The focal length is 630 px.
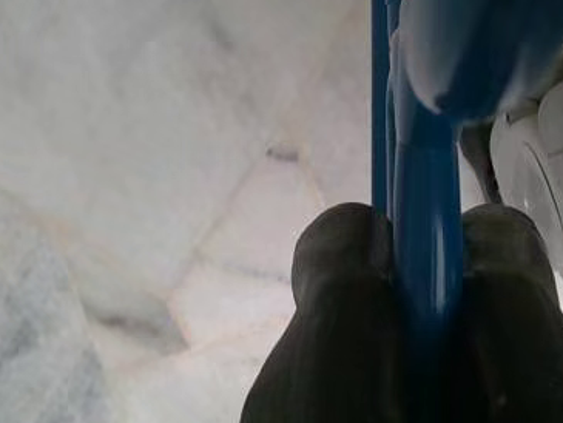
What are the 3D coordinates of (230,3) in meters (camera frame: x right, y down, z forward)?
(-0.047, -0.197, 0.609)

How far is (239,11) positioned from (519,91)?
571mm

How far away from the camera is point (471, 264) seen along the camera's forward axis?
0.250 ft

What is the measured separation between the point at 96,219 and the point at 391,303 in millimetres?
646

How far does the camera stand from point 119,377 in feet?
2.339

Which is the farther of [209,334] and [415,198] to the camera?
[209,334]

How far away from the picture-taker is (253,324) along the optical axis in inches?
26.14

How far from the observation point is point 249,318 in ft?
2.177

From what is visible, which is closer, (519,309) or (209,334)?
(519,309)

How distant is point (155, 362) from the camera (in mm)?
699

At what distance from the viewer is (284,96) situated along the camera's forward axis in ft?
2.007

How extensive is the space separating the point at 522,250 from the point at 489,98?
2.2cm

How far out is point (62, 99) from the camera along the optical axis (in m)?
0.669

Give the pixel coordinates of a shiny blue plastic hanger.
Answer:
[412, 155]

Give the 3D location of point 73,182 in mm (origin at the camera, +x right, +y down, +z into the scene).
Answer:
(-211, -30, 683)

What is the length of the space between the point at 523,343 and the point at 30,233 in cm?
70.5

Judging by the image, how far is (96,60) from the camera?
0.652 meters

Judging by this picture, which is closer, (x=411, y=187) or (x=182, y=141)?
(x=411, y=187)
